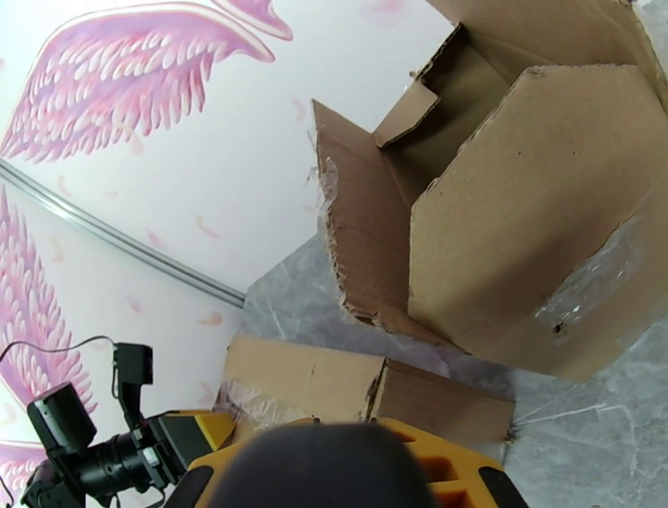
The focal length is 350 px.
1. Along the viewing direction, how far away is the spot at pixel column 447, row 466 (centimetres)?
Maybe 6.5 centimetres.
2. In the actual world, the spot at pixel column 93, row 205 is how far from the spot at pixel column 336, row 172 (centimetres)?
Around 76.8 centimetres.
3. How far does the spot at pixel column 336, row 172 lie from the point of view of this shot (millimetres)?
I'd say 185 millimetres.
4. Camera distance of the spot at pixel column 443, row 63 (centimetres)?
The depth is 26.3 centimetres.
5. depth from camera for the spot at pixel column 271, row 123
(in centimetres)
The spot at pixel column 271, row 123 sits about 50.2 centimetres away.
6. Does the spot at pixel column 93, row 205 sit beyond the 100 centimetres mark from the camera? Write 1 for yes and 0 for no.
0
